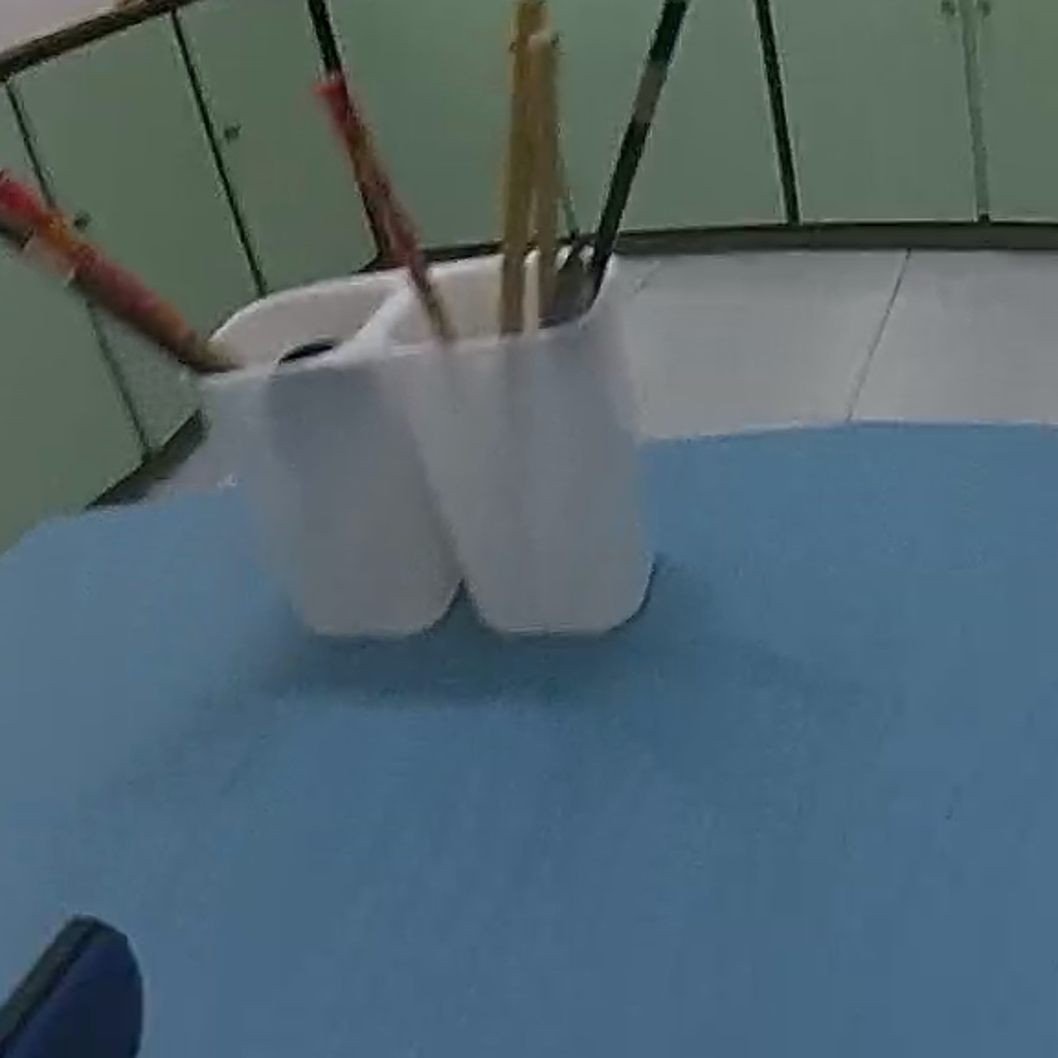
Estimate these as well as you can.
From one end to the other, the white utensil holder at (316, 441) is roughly 14.0 centimeters.
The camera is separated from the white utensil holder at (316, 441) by 37.8 centimeters.
